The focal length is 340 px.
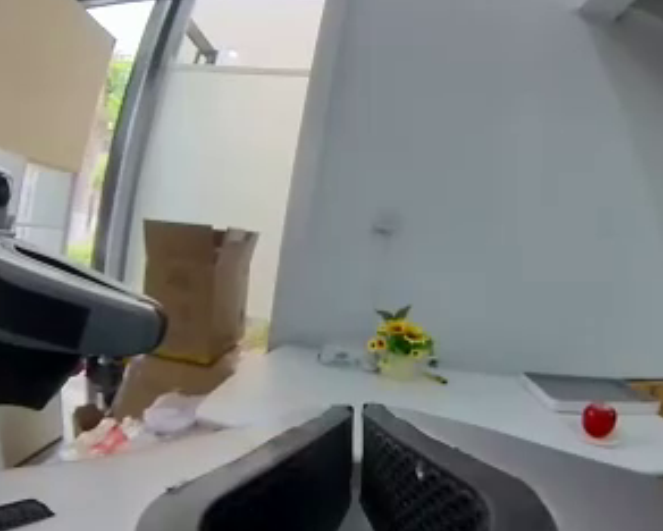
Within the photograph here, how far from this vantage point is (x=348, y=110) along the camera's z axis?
4.072 feet

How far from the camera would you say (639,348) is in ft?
3.881

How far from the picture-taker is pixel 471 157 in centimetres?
121.1

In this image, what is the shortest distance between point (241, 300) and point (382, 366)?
0.590 m

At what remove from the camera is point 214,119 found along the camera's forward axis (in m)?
1.581

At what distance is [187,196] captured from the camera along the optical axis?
1.606 meters

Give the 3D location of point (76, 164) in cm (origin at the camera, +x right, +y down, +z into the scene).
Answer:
(-113.0, -42.6, 128.7)

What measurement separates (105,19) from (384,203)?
7.177 feet

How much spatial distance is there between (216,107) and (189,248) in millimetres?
956

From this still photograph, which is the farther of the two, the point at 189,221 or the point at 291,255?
the point at 189,221

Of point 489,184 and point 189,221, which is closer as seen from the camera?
point 489,184

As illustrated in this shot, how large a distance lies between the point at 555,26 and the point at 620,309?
1.297m

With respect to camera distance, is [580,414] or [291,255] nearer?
[580,414]

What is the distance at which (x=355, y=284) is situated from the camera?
1.269 m

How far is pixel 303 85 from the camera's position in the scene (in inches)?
59.60

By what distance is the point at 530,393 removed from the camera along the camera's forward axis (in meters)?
0.929

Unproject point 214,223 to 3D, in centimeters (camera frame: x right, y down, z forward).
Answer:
(-55.9, -19.6, 159.0)

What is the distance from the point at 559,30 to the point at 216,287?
1765mm

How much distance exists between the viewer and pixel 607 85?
113.8 cm

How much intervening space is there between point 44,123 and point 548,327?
7.010 feet

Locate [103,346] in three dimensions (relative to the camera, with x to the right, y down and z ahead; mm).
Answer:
(-90, 33, 122)
